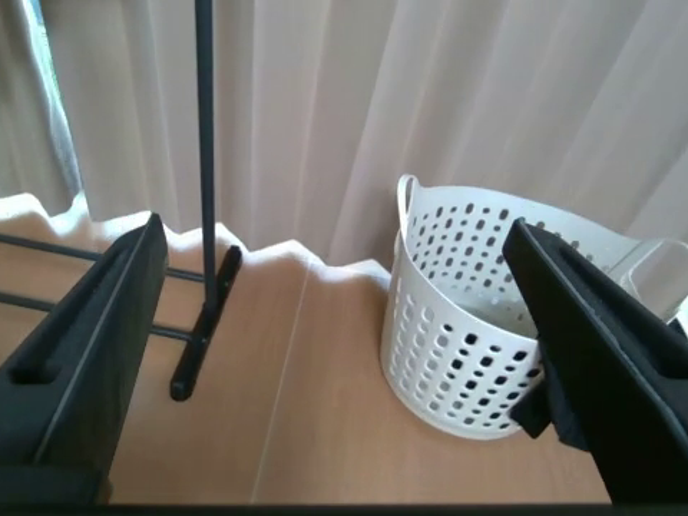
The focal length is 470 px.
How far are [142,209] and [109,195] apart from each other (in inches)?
3.37

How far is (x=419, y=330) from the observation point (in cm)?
75.5

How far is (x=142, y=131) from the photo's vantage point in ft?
3.155

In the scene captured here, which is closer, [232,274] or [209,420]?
[209,420]

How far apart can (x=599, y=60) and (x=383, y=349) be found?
2.062 ft

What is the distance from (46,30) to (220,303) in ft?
2.019

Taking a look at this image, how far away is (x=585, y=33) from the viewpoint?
750mm

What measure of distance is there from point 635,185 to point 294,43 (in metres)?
0.701

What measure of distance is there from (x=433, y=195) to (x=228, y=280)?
0.482 metres

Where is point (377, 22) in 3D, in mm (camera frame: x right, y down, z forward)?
(53, -385, 755)

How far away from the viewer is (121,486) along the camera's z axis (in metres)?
0.681

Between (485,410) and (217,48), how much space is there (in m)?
0.810

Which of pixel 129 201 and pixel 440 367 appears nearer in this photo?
pixel 440 367

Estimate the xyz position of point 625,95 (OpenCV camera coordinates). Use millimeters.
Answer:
(471, -274, 810)

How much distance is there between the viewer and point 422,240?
3.120 feet

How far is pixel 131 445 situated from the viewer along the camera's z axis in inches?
28.85

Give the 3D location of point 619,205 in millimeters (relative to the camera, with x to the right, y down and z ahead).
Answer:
(544, -103, 955)

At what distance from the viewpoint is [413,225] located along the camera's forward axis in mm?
864

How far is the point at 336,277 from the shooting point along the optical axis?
114.1 centimetres

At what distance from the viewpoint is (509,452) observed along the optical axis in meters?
0.888
